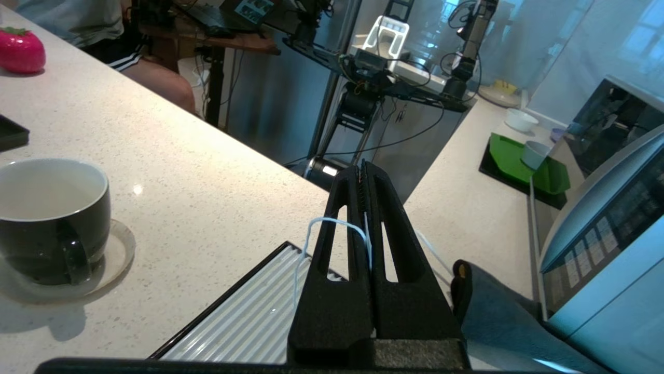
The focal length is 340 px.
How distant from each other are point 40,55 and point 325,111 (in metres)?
1.202

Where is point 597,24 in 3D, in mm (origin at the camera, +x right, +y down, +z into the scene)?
(906, -556, 1138)

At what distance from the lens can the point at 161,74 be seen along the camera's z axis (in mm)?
1198

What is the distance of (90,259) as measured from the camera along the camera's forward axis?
320 millimetres

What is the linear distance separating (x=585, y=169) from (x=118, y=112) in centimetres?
79.3

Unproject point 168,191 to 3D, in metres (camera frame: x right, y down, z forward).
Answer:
(-0.225, 0.007, 0.457)

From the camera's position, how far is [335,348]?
0.220ft

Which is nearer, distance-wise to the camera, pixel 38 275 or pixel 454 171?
pixel 38 275

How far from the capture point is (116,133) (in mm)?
530

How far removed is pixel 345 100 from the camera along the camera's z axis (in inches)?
51.26

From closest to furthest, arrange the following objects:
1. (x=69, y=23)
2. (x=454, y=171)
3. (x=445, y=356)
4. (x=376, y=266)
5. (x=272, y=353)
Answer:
(x=445, y=356), (x=376, y=266), (x=272, y=353), (x=454, y=171), (x=69, y=23)

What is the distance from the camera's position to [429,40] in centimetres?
176.9

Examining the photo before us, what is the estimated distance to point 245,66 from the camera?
1.795m

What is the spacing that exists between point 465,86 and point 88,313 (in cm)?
132.5

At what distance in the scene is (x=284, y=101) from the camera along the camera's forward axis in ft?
5.799

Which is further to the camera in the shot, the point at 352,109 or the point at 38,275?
the point at 352,109

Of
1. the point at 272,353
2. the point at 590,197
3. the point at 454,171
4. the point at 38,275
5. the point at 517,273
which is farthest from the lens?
the point at 454,171

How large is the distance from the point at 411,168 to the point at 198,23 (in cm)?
108.2

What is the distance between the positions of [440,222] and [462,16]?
4.784ft

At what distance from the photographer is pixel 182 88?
122.3 centimetres

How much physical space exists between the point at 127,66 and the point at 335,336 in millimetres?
1380

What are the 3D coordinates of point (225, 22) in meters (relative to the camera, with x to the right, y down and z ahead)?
(-0.444, -0.676, 1.375)

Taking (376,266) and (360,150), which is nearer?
(376,266)
